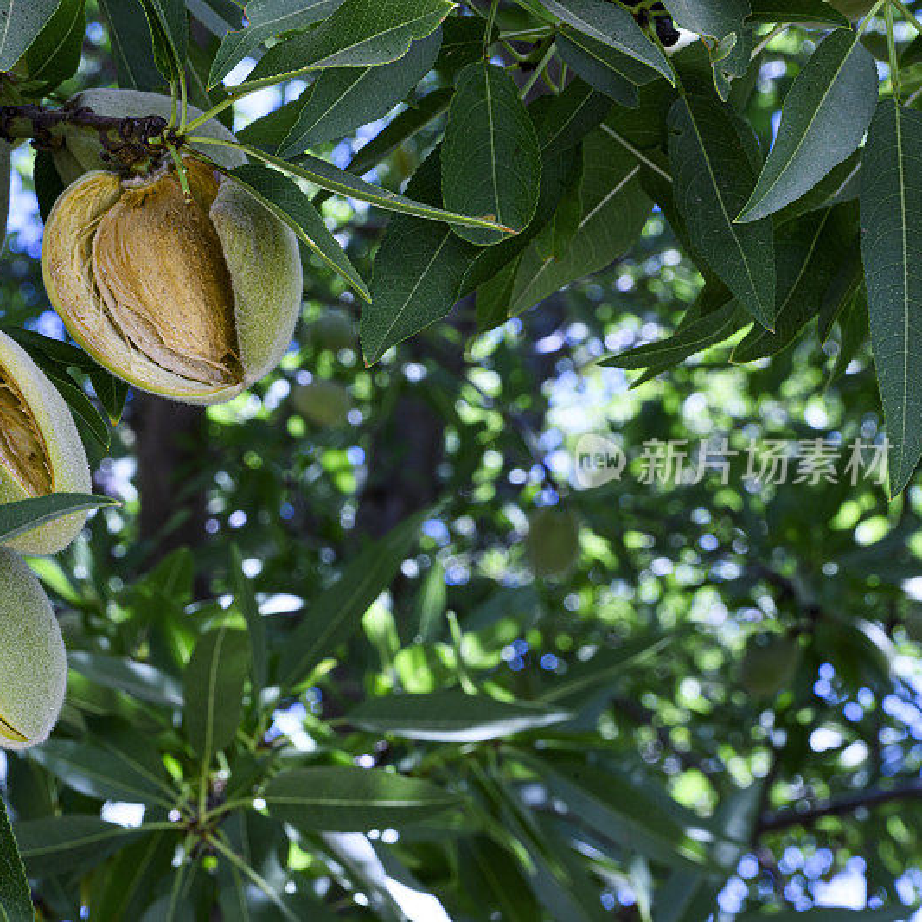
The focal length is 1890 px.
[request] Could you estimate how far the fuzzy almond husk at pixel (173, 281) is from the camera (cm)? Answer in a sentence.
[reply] In this image, the depth of the fuzzy almond husk at pixel (173, 281) is roughly 35 cm.
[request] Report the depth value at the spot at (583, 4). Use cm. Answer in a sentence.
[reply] From where the picture was taken, the spot at (583, 4) is about 32 cm away.
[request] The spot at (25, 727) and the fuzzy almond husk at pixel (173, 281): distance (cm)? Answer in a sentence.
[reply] Measured in 3D, the distance from the spot at (25, 727) to the fuzzy almond husk at pixel (173, 281) is 9 cm.
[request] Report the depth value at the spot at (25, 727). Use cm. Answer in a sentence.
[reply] In this image, the depth of the spot at (25, 727) is roughly 32 cm.
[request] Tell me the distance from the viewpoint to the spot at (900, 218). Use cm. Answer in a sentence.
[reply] The z-distance from the camera to the spot at (900, 218) is 34 cm.
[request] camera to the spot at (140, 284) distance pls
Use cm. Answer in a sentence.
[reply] The distance between the lens and the spot at (140, 284) is 35 cm.
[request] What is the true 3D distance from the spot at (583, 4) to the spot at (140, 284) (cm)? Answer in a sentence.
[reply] The direct distance between the spot at (583, 4) and the spot at (140, 284) works out to 9 cm.
